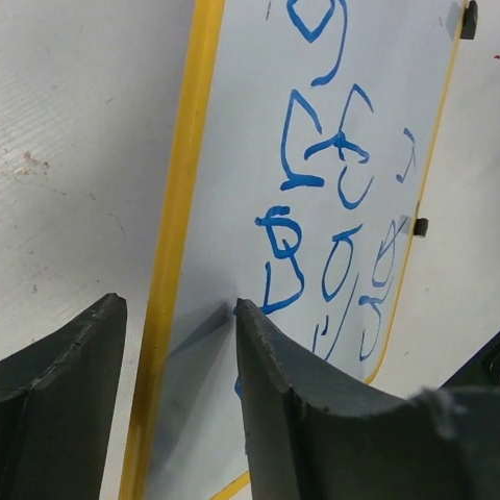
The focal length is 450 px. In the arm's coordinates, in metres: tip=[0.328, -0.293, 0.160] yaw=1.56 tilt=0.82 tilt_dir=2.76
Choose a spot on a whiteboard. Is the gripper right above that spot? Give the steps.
Whiteboard: pixel (332, 68)
Going straight down, the gripper lands at: (177, 306)
Offset right in the image ~ 0.062 m
Offset up in the image ~ 0.083 m
Image right, in the arm's axes = (cos(yaw), sin(yaw)) = (cos(1.56), sin(1.56)) = (0.011, 1.000)
Image up, in the arm's axes = (-sin(yaw), cos(yaw)) = (-1.000, 0.011)
Move = offset right * image right + offset up * image up = 0.062 * (0.011, 1.000) + 0.083 * (-1.000, 0.011) = (-0.082, 0.063) m
Goal = tip + move = (0.328, -0.293) + (-0.082, 0.063) = (0.246, -0.230) m
Distance to move = sqrt((-0.082)**2 + 0.063**2) = 0.103 m
Lined up (within 0.02 m)? 0.103 >= 0.02, so no
